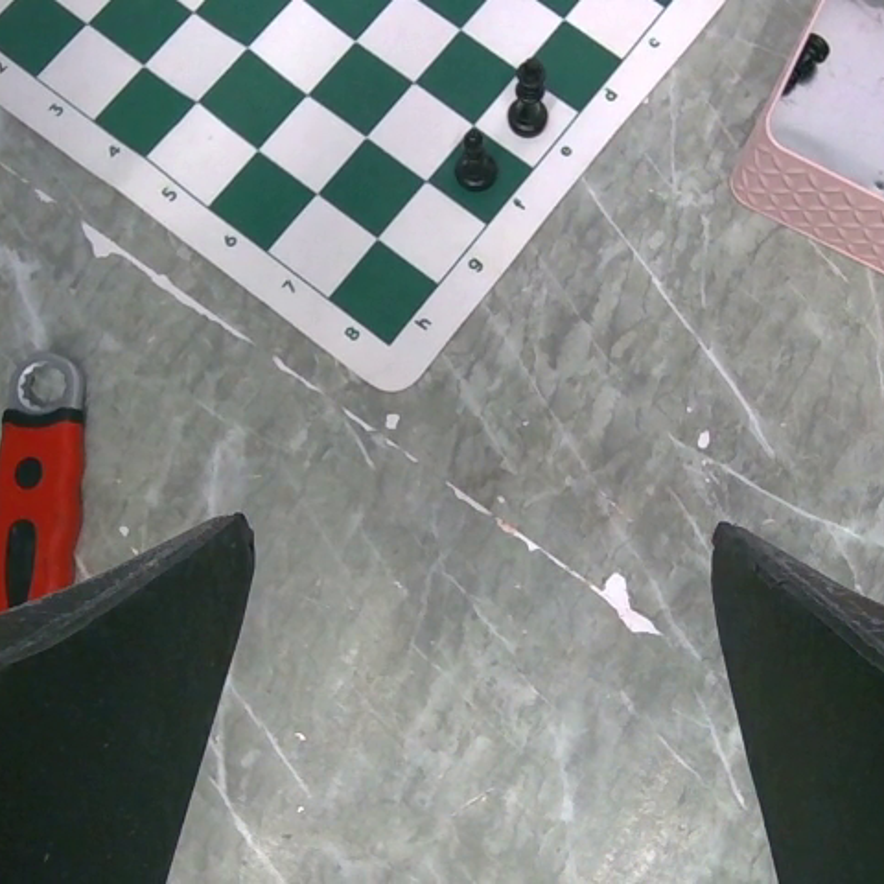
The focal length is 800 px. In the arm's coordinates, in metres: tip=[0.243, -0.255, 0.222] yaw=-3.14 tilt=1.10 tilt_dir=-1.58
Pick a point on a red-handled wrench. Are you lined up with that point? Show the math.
Red-handled wrench: at (39, 470)
Spot straight below the gripper: (486, 587)
Error right in the picture ≈ -0.195 m
Error up in the picture ≈ 0.046 m
Picture right, in the arm's axes = (cos(yaw), sin(yaw)) = (cos(-3.14), sin(-3.14)) = (-1.000, -0.002)
Picture up, in the arm's axes = (-sin(yaw), cos(yaw)) = (0.002, -1.000)
Move = error right × picture right + error up × picture up = -0.195 × (-1.000, -0.002) + 0.046 × (0.002, -1.000) = (0.195, -0.046) m
Target = tip + move = (0.243, -0.255) + (0.195, -0.046) = (0.438, -0.301) m
Length of the move = √(0.195² + (-0.046)²) = 0.200 m
Lined up (within 0.02 m)? 0.200 ≥ 0.02, so no
